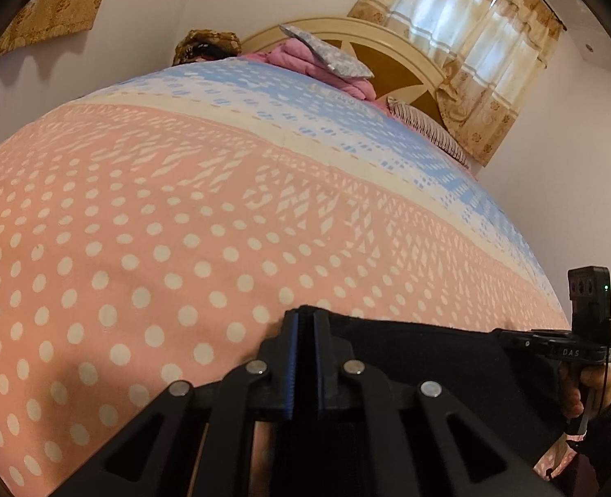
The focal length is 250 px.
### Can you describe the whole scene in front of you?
I'm looking across a large bed with a patterned cover towards a curved headboard and a curtained window. Pillows and bundled bedding sit at the far end, and a piece of black fabric lies at the near edge. On the right, a hand is holding another dark device close to the fabric.

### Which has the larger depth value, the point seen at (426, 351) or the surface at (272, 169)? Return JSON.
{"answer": "surface at (272, 169)"}

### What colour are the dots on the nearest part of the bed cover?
White or cream.

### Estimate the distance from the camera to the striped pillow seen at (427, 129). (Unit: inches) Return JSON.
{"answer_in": 51.1}

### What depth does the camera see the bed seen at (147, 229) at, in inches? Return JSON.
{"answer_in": 4.9}

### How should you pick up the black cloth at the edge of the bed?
Pinch a fold of the fabric firmly and lift it slowly so it doesn't drag the bed cover along.

